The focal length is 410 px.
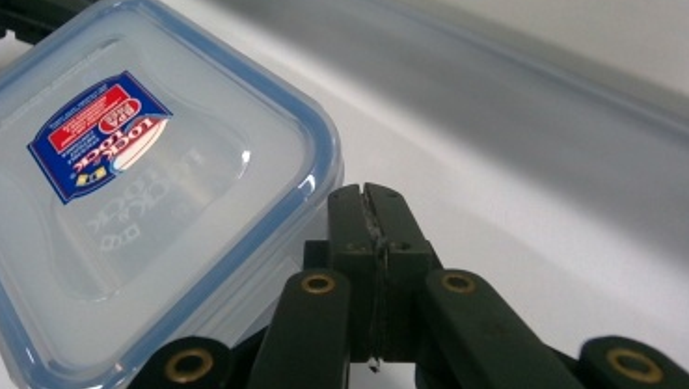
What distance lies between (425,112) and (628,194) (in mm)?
73

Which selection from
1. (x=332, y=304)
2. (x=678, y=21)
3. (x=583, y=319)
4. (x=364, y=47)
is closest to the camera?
(x=332, y=304)

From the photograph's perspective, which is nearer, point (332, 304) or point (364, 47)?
point (332, 304)

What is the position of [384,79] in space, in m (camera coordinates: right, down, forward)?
(0.017, -0.048, 0.171)

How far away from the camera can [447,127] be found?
155 millimetres

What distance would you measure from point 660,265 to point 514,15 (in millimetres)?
98

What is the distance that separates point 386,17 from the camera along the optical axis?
0.188m

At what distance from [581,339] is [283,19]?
0.180 m

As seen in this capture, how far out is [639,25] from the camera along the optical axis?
14.4cm

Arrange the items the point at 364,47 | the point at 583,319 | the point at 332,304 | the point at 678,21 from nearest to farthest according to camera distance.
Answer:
the point at 332,304, the point at 583,319, the point at 678,21, the point at 364,47

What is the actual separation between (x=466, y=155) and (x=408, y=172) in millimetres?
21

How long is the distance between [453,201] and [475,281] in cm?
7.2

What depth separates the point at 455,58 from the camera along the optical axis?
170mm

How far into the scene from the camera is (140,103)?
121mm

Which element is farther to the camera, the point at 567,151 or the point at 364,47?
the point at 364,47

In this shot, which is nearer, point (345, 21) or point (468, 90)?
point (468, 90)

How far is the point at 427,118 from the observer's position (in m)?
0.158

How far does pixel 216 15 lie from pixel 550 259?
0.630ft

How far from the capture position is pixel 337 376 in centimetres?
5.0

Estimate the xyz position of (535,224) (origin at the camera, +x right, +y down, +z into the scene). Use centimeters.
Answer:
(6.1, 1.0, 13.3)

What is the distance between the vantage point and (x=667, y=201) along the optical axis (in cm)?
13.0

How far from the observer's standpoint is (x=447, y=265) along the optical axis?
5.15 inches

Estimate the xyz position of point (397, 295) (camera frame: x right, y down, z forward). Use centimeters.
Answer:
(1.0, 1.9, 7.6)
